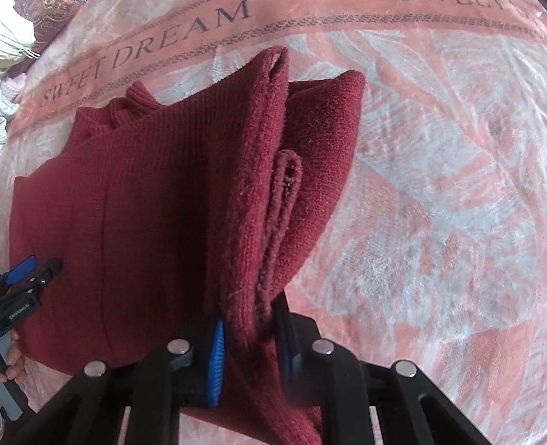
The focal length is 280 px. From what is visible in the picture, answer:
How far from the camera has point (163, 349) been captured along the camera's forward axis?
7.3 cm

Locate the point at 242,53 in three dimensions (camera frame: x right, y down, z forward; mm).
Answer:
(-28, -171, 240)

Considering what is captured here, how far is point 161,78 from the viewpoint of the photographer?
258mm

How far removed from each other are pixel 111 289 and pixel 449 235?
0.921ft

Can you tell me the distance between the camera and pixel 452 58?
0.188 metres

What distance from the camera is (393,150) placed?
19.1 centimetres

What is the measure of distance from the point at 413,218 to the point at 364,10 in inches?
8.92

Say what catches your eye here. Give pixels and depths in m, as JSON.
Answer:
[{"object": "pink blanket", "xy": [450, 204], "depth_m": 0.175}]

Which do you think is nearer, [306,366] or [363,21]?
[306,366]

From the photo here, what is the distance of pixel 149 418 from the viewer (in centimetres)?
4.7

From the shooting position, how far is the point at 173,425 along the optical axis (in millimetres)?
48

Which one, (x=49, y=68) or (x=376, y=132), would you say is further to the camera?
(x=49, y=68)

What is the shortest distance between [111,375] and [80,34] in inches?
24.77

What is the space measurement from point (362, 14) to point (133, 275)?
1.106ft

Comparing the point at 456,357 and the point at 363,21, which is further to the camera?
the point at 363,21

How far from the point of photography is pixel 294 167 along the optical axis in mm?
118

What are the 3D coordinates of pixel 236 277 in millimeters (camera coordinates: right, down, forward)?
(-14, 21, 103)

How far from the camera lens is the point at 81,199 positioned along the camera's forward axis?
8.59 inches
